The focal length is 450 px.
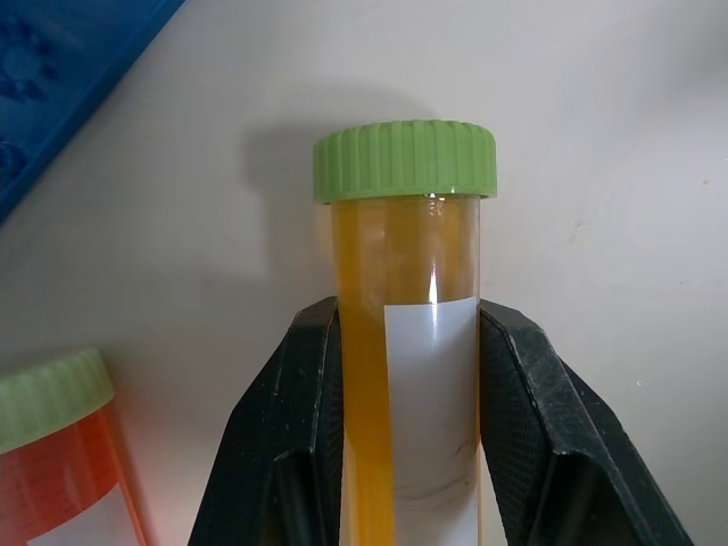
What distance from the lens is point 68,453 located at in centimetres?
9.8

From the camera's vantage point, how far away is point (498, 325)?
0.083m

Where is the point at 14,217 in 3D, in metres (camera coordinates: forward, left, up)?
(0.109, 0.086, 0.014)

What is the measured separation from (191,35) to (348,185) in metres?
0.058

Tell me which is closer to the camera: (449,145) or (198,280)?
(449,145)

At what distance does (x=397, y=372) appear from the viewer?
8.4cm

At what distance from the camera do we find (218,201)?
0.108 meters

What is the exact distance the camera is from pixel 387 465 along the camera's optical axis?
88 mm

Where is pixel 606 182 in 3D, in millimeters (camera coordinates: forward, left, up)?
(106, -56, 22)

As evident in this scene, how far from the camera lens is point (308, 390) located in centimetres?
7.0

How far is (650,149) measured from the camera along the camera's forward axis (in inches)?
4.13

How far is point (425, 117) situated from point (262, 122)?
3.8cm

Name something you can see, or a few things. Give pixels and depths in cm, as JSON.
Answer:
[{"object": "yellow tube", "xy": [410, 341], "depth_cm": 8.3}]

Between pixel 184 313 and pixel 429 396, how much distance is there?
6.4cm

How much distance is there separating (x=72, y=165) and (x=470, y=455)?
0.112m

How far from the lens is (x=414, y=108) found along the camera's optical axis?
103mm

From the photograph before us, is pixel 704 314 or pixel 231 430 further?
pixel 704 314

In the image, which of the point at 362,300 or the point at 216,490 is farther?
the point at 362,300
